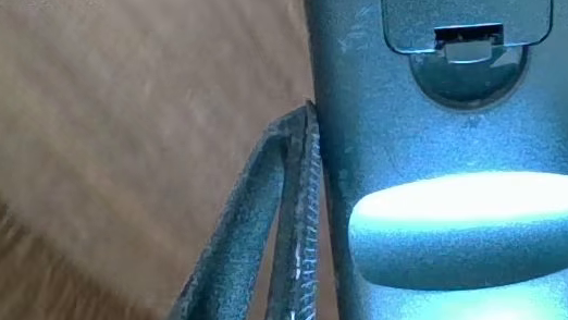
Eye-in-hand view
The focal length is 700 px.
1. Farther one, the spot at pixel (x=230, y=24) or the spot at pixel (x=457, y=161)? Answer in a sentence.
Given the spot at pixel (x=230, y=24) and the spot at pixel (x=457, y=161), the farther one from the lens is the spot at pixel (x=230, y=24).
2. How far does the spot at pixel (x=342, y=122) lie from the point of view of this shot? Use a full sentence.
The distance from the camera to the spot at pixel (x=342, y=122) comes out to 11.0 cm.
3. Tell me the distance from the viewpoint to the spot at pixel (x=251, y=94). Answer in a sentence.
Measured from the camera, the spot at pixel (x=251, y=94) is 19.2 cm away.
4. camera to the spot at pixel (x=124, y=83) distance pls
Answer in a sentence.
From the lens, the spot at pixel (x=124, y=83) is about 19.2 cm away.
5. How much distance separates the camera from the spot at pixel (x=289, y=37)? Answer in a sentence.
The range from the camera to the spot at pixel (x=289, y=37) is 18.5 cm.
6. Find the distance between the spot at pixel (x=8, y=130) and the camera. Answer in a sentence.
The spot at pixel (x=8, y=130) lies at roughly 19.8 cm from the camera.
